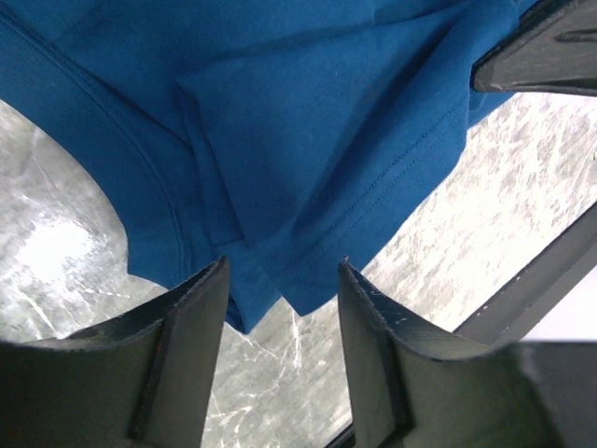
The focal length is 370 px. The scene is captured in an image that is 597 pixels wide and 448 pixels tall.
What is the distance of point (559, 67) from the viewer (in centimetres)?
15.9

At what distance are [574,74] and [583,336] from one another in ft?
2.01

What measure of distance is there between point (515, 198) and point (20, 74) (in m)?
0.36

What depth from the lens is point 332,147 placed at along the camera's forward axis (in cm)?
18.1

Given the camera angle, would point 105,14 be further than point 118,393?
Yes

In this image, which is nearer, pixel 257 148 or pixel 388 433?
pixel 388 433

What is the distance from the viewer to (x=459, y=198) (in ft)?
0.95

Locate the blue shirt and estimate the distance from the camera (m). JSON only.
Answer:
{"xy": [308, 121], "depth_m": 0.172}

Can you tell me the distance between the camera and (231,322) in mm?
205

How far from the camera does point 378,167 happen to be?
18.1cm

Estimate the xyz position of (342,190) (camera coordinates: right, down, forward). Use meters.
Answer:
(0.023, -0.018, 0.181)

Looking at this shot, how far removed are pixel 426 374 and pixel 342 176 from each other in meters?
0.14

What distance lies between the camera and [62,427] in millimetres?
53

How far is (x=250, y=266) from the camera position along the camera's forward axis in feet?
0.63

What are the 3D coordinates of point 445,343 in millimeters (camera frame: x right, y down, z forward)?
(29, 23, 72)

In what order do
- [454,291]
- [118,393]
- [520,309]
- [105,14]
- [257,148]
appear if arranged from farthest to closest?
[520,309] > [454,291] > [257,148] > [105,14] > [118,393]

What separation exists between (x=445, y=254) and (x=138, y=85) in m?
0.26

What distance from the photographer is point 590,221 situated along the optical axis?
430 mm
